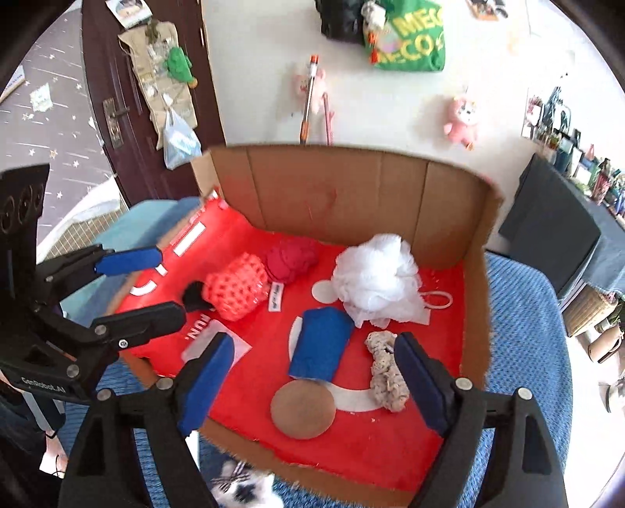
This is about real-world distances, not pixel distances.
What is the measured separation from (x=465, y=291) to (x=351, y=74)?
1124 mm

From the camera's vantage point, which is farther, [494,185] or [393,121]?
[393,121]

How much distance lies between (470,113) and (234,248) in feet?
3.582

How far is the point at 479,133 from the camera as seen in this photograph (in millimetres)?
790

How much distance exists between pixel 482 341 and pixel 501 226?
4.492ft

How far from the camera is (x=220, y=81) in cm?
104.6

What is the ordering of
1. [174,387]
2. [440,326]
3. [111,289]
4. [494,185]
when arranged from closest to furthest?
[174,387], [494,185], [440,326], [111,289]

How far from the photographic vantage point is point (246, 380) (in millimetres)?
204

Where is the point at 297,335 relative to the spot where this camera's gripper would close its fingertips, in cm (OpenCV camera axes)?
(-1.7, 2.8, 10.4)

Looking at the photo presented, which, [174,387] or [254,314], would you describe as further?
[254,314]

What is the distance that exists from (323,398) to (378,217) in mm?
199

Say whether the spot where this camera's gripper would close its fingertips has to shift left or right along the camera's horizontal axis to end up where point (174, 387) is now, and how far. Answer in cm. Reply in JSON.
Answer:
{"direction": "left", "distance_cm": 5.1}

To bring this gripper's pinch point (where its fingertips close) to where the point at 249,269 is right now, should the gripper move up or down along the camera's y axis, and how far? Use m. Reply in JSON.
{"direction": "up", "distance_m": 0.038}

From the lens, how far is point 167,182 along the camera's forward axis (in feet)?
3.529

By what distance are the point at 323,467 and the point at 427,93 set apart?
1259mm

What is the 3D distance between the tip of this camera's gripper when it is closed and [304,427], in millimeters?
99

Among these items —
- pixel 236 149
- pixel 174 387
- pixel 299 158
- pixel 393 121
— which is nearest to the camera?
pixel 174 387

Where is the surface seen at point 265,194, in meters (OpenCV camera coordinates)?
(-0.063, -0.103, 0.306)

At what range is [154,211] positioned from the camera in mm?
481

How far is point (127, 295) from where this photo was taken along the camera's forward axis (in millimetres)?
220

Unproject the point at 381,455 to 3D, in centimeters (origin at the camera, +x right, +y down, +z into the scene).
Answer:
(5.6, 15.1, 14.8)

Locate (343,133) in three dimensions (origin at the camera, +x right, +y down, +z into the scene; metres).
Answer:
(0.158, -0.714, 1.087)

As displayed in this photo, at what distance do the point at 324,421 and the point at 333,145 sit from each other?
25.8 cm

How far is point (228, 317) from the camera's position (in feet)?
0.743

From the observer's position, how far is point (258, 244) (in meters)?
0.337

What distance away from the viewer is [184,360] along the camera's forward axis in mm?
214

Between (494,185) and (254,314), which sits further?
(254,314)
